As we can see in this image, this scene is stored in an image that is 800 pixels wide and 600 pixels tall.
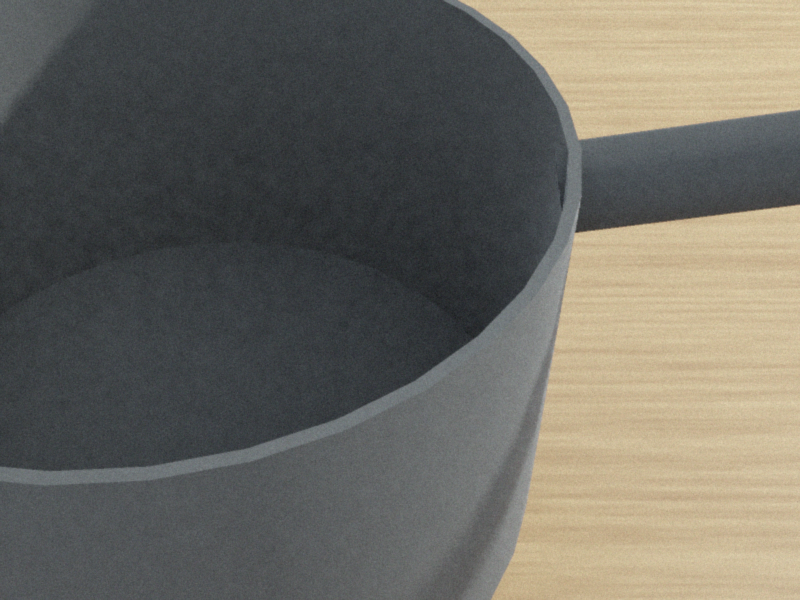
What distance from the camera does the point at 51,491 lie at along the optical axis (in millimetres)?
195

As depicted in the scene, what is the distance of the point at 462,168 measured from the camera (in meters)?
0.342

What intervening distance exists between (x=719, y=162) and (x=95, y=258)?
0.748ft

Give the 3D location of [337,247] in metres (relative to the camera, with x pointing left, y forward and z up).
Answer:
(0.022, 0.403, 0.019)

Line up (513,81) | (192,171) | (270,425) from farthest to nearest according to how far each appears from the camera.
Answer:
(192,171) → (270,425) → (513,81)

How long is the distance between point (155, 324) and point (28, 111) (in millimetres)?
79

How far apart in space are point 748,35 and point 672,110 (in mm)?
76

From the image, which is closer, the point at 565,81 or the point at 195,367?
the point at 195,367

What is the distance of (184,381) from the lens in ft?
1.187

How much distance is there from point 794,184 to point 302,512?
133 mm

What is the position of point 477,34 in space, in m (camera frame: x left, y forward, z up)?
(-0.021, 0.310, 0.072)

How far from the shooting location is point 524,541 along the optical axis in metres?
0.323

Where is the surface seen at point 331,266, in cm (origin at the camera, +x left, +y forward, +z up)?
(2.4, 40.2, 1.2)

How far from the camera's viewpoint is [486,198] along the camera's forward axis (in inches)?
13.27

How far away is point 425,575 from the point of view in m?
0.258

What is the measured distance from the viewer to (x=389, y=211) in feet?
1.246

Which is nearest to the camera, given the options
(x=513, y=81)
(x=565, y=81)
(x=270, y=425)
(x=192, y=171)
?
(x=513, y=81)

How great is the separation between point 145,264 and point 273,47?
9.5 centimetres

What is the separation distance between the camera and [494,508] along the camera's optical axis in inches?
10.72

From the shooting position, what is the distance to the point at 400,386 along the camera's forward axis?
361mm

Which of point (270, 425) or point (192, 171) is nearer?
point (270, 425)

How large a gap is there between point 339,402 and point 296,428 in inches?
0.65

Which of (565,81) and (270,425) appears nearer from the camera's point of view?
(270,425)
